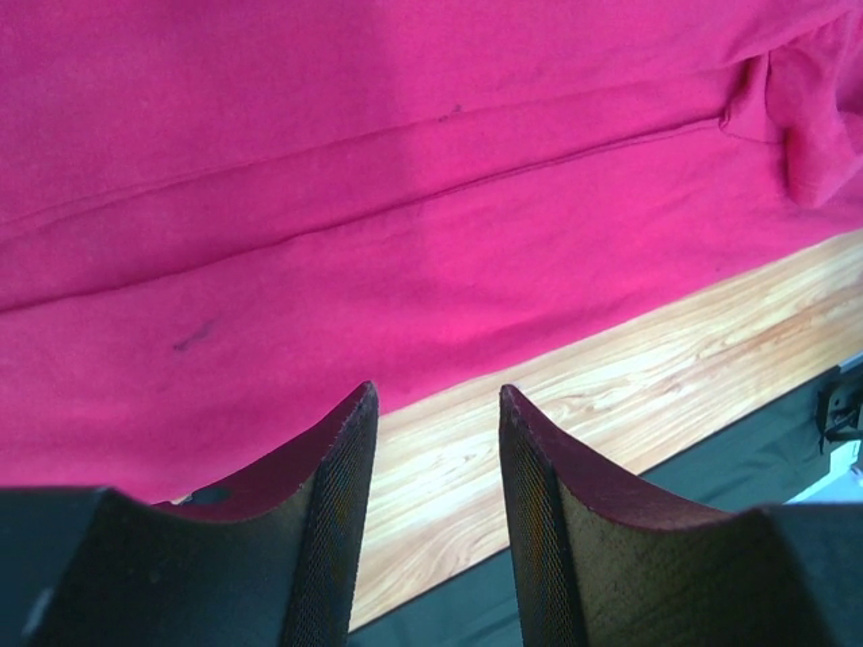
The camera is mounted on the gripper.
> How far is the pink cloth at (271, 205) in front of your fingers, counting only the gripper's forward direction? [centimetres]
9.4 cm
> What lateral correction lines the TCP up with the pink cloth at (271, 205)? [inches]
left by 2.7 in
